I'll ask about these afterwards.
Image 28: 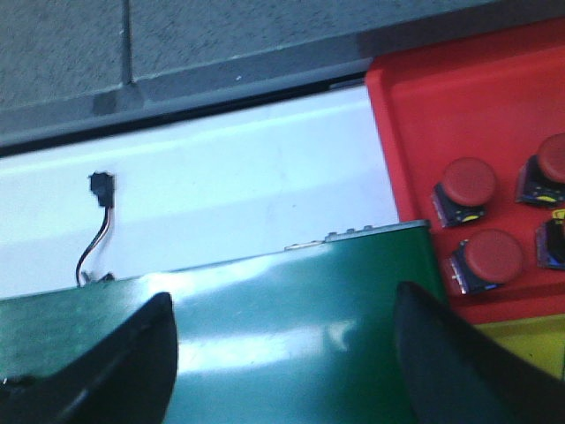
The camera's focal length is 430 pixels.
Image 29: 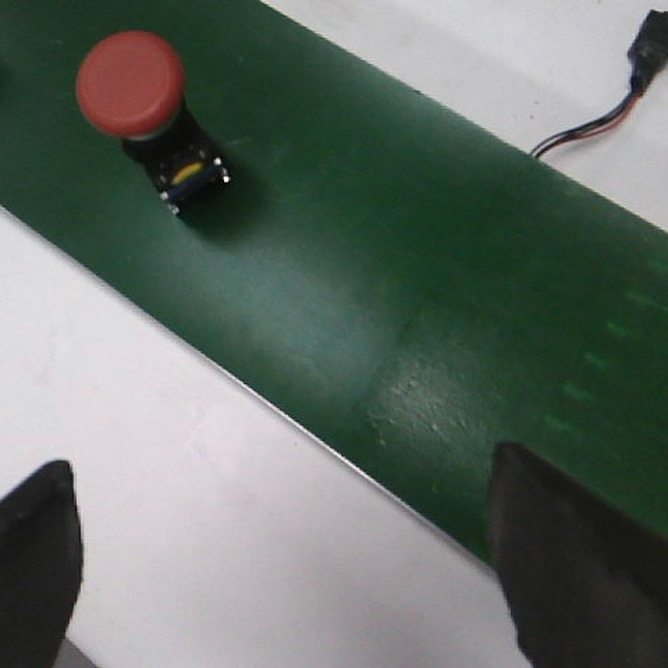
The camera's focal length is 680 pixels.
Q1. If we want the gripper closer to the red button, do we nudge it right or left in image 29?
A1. left

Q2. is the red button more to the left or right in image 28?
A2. right

